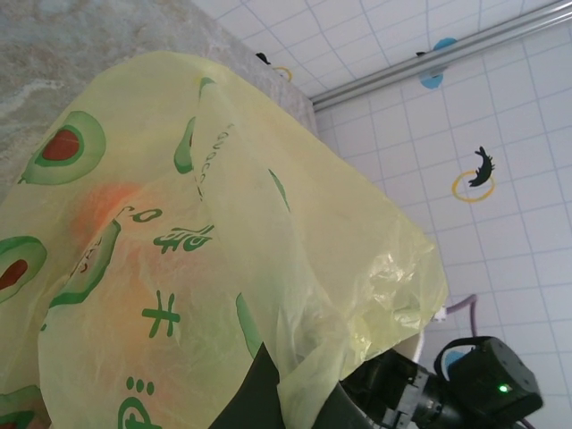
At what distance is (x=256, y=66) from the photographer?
1.980 feet

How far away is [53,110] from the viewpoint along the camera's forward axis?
266 mm

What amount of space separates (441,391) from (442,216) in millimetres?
476

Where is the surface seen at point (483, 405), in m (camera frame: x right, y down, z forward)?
(0.195, 0.185, 0.339)

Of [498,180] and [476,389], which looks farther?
[498,180]

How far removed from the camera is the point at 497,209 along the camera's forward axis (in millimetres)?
718

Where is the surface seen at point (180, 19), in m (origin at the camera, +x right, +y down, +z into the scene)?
(-0.132, -0.247, 0.435)

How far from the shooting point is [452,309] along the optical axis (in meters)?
0.746

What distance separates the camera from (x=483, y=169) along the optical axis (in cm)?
73.1

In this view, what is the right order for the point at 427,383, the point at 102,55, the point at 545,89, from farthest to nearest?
1. the point at 545,89
2. the point at 427,383
3. the point at 102,55

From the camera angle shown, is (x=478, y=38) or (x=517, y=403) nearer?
(x=517, y=403)

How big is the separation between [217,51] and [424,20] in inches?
15.81

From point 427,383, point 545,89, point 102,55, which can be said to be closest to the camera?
point 102,55

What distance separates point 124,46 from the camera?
1.130 ft

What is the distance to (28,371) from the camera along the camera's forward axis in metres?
0.200

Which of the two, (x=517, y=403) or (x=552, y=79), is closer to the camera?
(x=517, y=403)

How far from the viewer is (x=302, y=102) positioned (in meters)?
0.770

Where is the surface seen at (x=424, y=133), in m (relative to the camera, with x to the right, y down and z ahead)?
(0.312, -0.185, 0.783)

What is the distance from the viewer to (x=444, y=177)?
0.762m

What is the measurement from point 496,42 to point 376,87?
0.248 metres

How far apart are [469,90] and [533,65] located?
0.118 metres

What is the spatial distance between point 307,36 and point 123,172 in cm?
52.3

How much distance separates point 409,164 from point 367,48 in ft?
0.867
